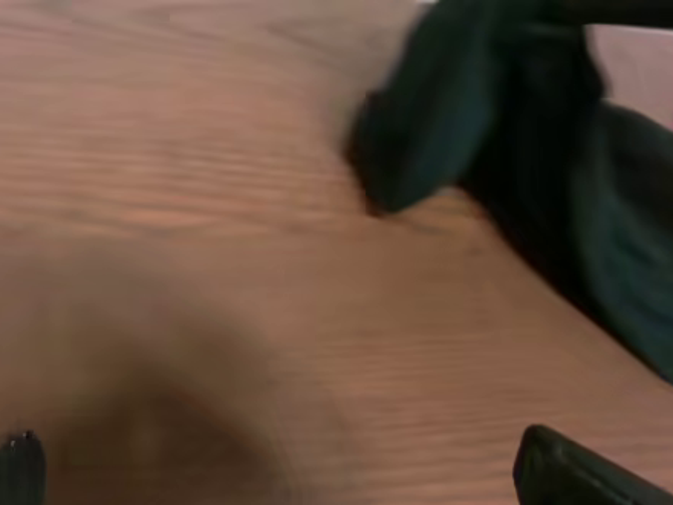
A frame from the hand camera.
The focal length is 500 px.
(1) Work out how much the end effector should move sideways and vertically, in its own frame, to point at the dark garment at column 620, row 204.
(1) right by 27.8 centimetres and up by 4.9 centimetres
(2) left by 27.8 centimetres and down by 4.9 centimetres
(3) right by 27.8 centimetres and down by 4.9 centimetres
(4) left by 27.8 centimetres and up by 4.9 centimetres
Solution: 3
